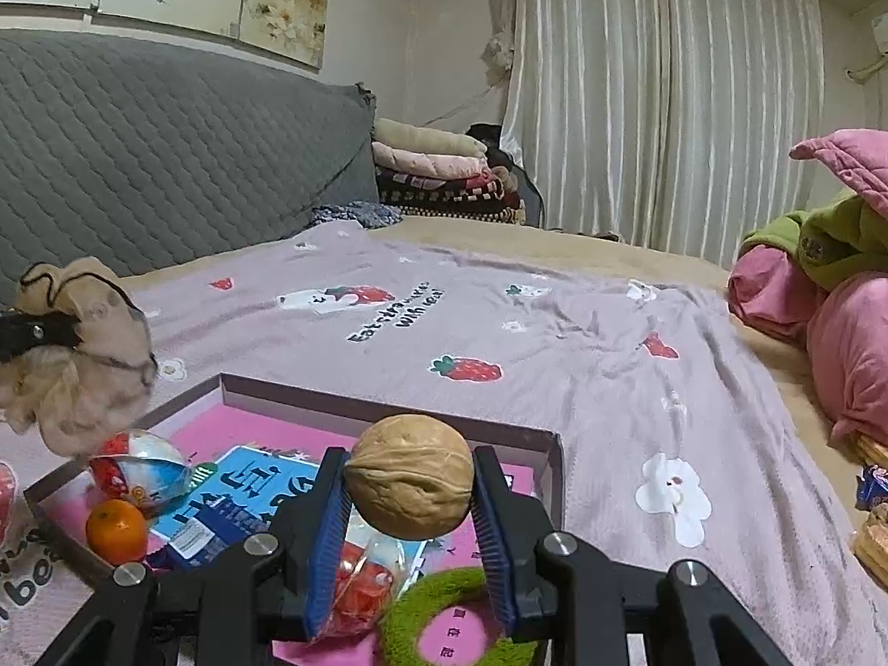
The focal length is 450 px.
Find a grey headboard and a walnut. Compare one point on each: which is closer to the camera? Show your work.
Grey headboard: at (92, 158), depth ≈ 66.1 cm
Walnut: at (410, 476), depth ≈ 9.8 cm
Compare the depths: 9.8 < 66.1
Answer: walnut
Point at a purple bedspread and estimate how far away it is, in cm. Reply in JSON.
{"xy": [598, 339], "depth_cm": 56.7}
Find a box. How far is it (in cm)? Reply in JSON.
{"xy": [320, 428], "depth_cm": 35.8}
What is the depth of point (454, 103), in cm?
252.9
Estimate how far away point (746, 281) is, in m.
0.71
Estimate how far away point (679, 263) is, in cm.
122.4
